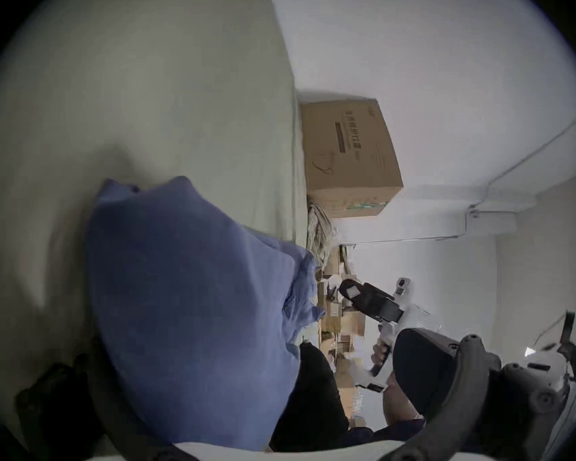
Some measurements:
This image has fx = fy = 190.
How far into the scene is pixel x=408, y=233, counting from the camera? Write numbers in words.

Three hundred twenty centimetres

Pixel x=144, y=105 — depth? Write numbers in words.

Six centimetres

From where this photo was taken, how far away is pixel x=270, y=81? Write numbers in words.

Twenty-nine centimetres

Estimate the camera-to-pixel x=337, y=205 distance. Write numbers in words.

One hundred nine centimetres

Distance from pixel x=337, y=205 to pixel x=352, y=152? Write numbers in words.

Thirty-two centimetres

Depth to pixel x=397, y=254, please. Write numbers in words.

Three hundred forty-seven centimetres

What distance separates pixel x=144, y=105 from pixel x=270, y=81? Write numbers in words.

Thirty-two centimetres

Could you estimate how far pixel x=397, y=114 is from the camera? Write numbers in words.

One hundred two centimetres

